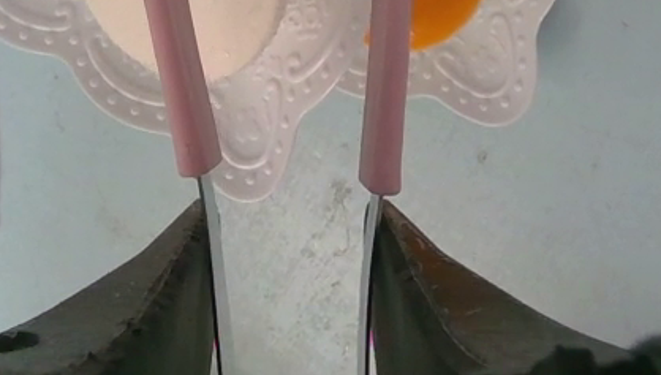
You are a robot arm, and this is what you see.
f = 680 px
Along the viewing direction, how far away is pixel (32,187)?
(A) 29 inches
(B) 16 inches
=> (B) 16 inches
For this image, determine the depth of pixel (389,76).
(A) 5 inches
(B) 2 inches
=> (A) 5 inches
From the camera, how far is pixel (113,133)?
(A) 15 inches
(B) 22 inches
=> (A) 15 inches
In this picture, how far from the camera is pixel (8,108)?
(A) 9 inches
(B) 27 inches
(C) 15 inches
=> (C) 15 inches
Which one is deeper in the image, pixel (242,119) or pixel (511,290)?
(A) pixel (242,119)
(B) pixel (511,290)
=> (B) pixel (511,290)
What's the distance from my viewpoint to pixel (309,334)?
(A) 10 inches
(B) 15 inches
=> (B) 15 inches
